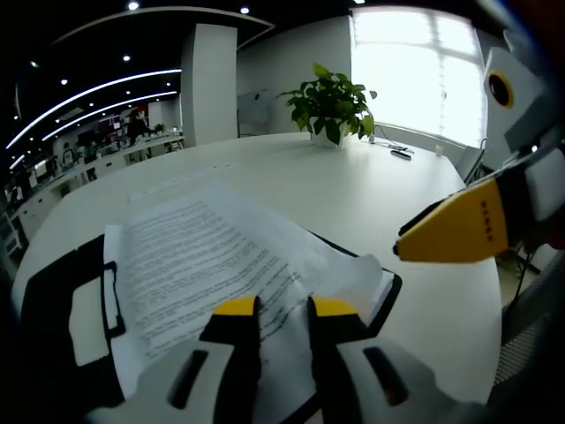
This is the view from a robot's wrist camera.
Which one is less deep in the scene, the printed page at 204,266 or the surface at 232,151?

printed page at 204,266

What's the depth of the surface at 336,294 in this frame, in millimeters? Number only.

117

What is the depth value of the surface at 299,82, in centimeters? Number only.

234.1

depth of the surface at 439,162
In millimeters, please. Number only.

774

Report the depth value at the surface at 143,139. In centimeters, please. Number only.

215.7

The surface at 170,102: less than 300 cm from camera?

no

